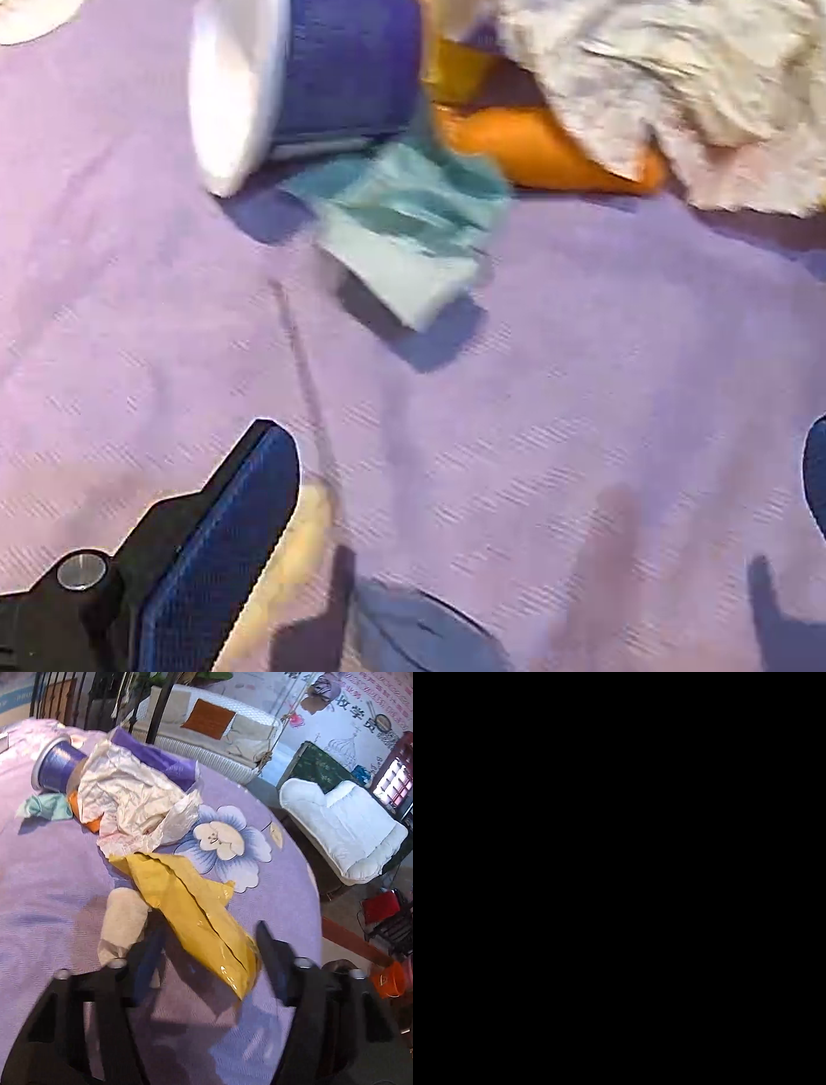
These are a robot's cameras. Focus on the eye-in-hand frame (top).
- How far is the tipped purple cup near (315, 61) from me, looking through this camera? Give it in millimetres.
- 189 millimetres.
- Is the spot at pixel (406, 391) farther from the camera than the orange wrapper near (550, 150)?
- No.
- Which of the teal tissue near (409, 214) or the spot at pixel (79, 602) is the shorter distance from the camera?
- The spot at pixel (79, 602).
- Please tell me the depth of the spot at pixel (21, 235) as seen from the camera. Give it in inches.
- 8.3 inches.
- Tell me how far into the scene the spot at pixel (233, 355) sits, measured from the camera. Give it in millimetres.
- 189 millimetres.
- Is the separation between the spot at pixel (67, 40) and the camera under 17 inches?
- Yes.
